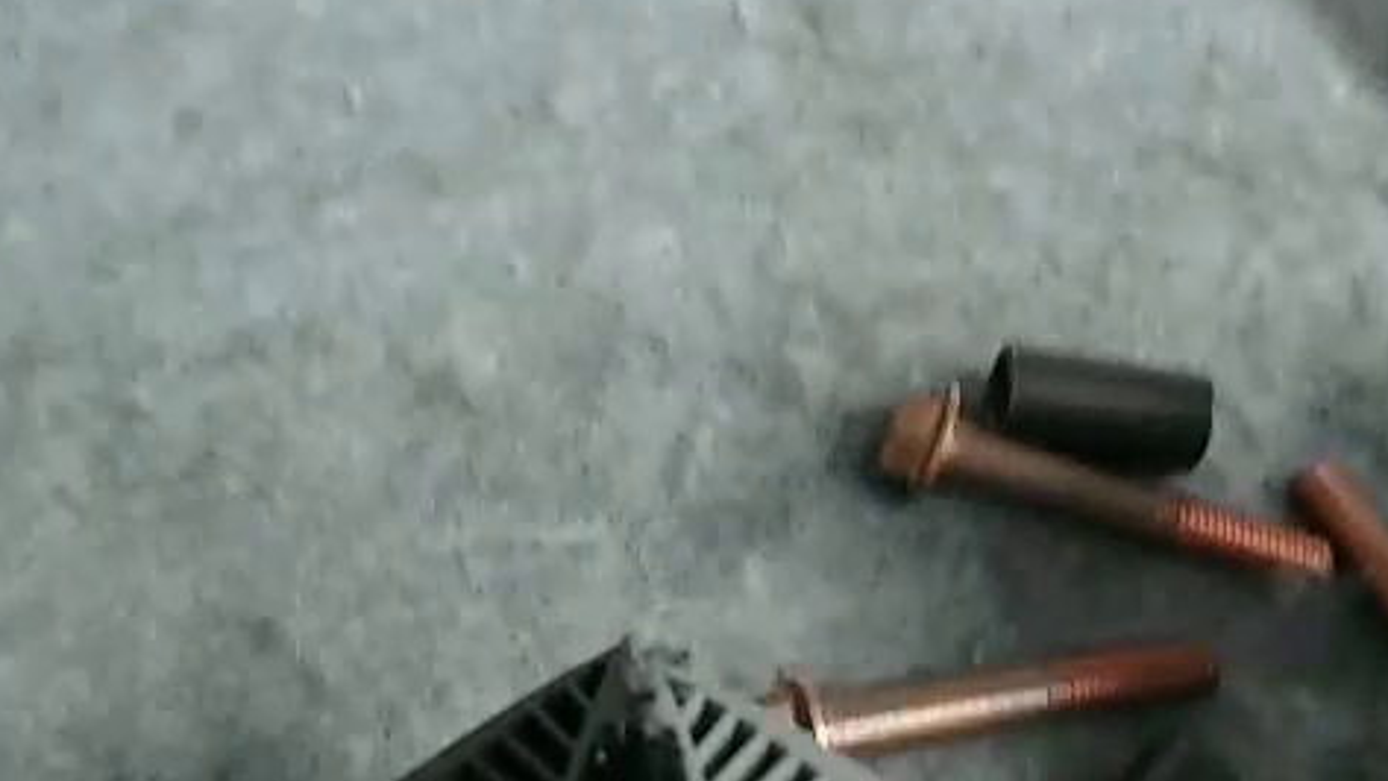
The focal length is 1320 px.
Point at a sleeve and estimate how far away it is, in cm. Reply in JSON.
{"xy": [1101, 406], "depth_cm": 20.9}
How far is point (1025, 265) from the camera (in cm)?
24.4
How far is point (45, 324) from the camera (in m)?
0.22
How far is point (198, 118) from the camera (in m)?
0.25
